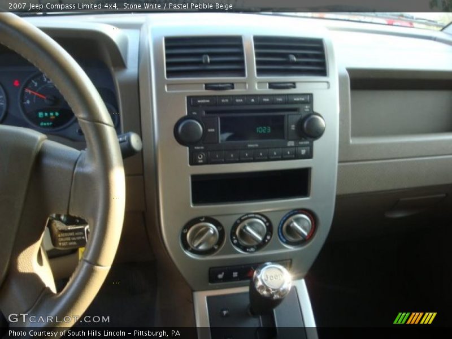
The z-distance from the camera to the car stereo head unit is 109 cm.
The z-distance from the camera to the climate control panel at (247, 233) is 113 cm.
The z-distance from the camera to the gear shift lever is 107 cm.
